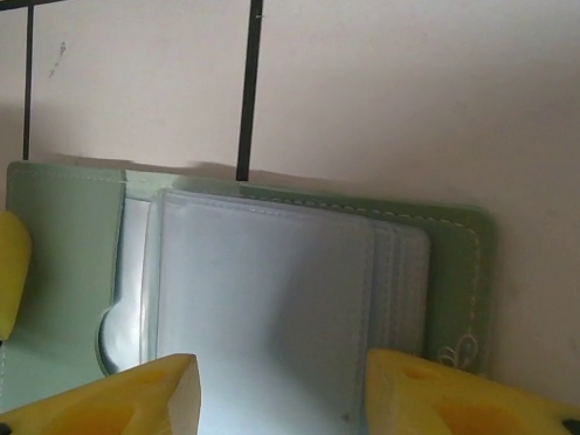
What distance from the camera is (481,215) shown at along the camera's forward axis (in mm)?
89

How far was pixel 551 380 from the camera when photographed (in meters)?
0.086

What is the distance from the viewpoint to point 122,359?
0.145 meters

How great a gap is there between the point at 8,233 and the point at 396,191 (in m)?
0.125

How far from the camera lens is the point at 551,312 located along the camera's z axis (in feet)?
0.279

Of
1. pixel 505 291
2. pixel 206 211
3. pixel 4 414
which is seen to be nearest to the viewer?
pixel 4 414

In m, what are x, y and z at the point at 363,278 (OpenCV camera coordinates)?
(0.015, 0.013, 0.099)

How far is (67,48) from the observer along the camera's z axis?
0.491 feet

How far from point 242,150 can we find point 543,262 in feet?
0.231

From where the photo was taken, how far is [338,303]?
10.2cm

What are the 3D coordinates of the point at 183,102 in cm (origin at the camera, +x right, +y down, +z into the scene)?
(-3.0, -3.2, 12.6)

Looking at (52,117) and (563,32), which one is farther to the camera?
(52,117)

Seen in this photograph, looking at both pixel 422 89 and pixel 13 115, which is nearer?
pixel 422 89

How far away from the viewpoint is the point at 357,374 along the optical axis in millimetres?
101

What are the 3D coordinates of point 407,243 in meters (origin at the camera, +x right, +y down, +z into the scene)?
(0.024, 0.005, 0.095)

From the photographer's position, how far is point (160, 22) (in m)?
0.128

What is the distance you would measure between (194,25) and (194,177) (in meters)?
0.041

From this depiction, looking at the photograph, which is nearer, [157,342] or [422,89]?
[422,89]

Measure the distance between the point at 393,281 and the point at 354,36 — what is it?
5.3 cm

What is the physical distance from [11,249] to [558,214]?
15.2 centimetres

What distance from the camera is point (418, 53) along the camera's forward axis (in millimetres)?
93

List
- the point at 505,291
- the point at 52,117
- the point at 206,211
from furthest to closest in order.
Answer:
the point at 52,117 → the point at 206,211 → the point at 505,291

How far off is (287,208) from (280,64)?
0.113 ft
